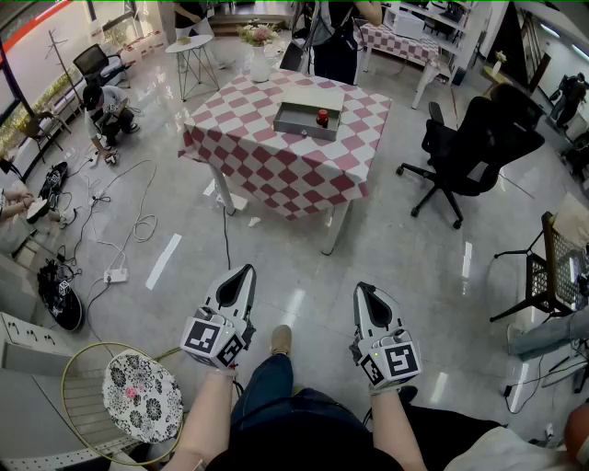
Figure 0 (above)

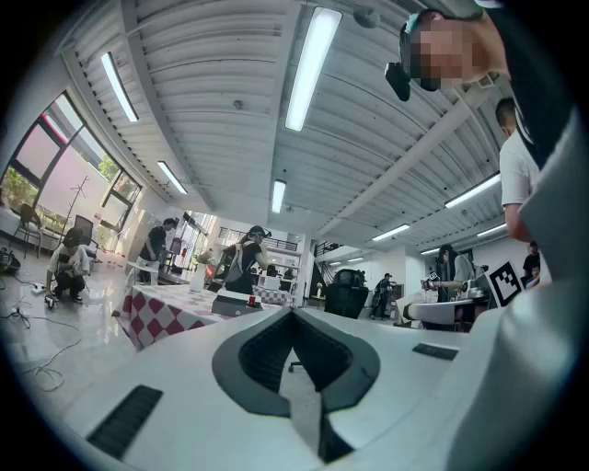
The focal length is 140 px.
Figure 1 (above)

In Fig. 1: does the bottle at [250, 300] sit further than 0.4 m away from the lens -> yes
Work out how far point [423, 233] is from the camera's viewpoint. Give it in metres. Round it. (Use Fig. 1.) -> 3.7 m
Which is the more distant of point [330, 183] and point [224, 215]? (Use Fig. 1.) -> point [224, 215]
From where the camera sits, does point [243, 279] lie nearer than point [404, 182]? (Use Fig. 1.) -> yes
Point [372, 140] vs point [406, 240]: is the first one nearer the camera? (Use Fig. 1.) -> yes
